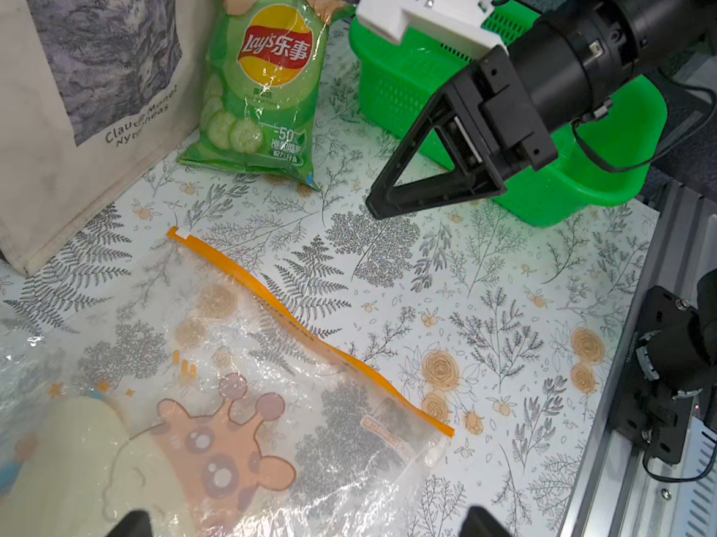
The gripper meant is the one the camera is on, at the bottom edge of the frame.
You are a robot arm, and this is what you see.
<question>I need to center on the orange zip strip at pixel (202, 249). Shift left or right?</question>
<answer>left</answer>
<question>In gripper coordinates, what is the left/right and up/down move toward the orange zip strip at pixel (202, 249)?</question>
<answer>left by 0.105 metres, down by 0.073 metres</answer>
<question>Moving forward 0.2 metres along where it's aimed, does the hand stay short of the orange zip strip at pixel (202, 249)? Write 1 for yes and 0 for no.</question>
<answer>1</answer>
